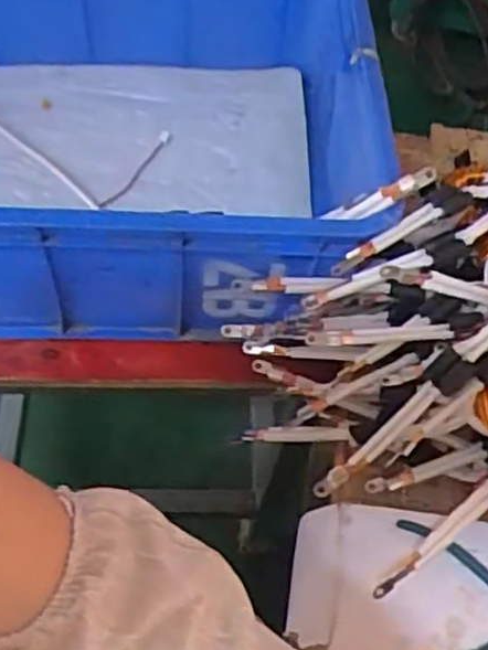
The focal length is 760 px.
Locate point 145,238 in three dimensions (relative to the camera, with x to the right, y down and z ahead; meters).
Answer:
(-0.083, -0.072, 0.632)

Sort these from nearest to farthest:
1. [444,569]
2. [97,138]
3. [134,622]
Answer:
[134,622] → [444,569] → [97,138]

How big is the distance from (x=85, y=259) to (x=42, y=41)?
406 mm

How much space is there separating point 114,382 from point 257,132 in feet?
1.193

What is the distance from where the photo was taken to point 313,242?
641mm

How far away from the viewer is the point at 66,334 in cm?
76.8

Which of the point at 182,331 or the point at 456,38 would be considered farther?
the point at 456,38

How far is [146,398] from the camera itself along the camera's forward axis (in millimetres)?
1231

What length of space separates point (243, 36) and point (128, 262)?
1.265 feet

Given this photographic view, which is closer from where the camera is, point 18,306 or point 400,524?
point 400,524

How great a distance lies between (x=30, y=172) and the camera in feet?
2.756

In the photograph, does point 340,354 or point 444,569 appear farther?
point 340,354

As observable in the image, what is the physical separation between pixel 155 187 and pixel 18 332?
234 mm

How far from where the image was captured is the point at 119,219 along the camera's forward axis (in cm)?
61.3

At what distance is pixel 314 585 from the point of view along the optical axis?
59.8cm

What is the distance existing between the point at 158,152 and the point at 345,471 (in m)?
0.443

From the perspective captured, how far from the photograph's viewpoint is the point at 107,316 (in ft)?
2.457

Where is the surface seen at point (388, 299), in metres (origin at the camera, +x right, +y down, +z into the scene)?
(0.130, -0.023, 0.690)

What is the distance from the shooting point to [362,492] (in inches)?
25.37

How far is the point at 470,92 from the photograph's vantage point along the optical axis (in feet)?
6.603

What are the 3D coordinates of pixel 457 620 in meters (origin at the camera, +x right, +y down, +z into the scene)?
(0.167, 0.231, 0.591)

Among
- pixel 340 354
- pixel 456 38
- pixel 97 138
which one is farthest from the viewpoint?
pixel 456 38

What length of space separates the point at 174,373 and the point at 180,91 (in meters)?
0.373
